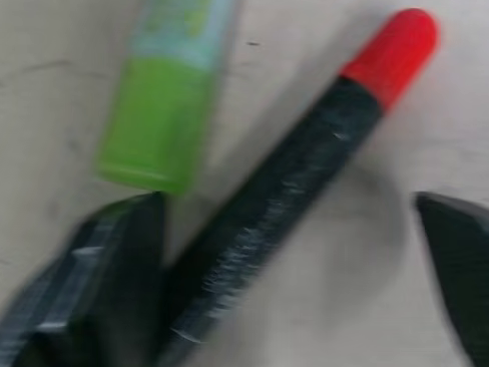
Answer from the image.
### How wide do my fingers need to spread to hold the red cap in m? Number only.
0.015

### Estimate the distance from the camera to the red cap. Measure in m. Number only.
0.105

